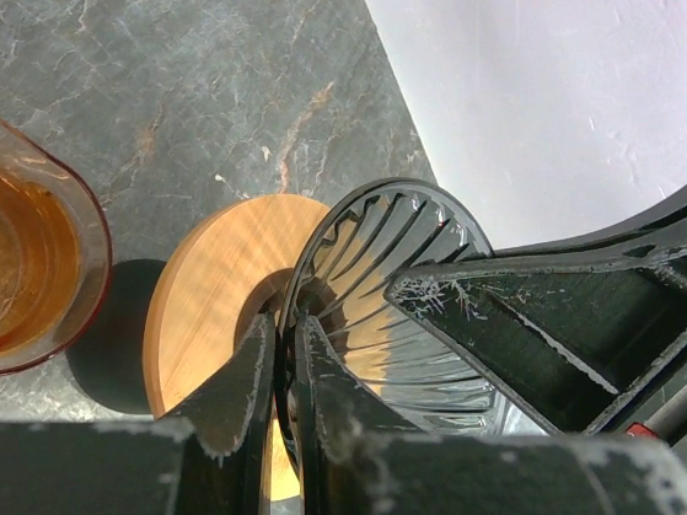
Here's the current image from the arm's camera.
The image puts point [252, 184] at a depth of 37.8 cm.
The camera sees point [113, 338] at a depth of 28.7 cm.
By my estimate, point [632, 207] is 52.2 cm from the camera.
